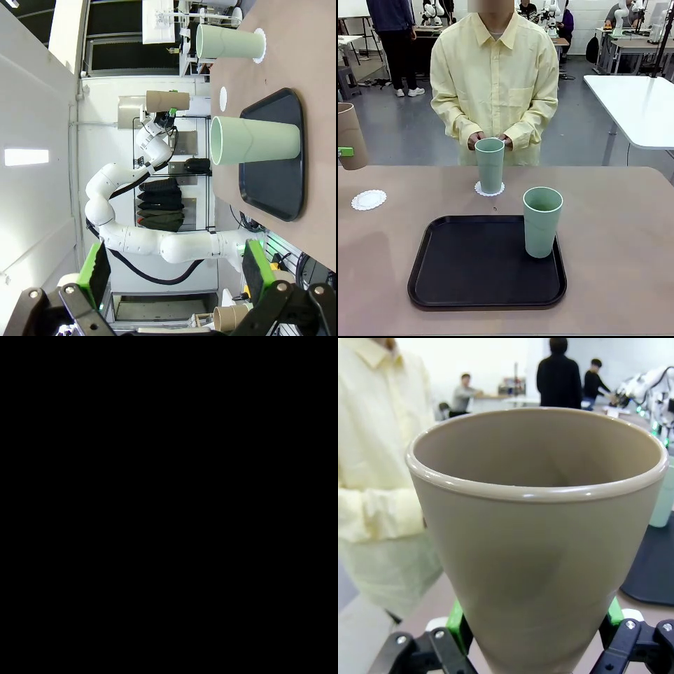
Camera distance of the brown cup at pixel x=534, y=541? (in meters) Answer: 0.054 m
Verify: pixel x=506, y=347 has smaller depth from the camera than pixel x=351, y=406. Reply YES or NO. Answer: NO
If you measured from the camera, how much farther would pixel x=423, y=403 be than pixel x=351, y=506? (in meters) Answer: 0.157 m
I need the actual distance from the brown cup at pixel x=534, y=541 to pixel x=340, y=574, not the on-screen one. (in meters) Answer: 2.069 m
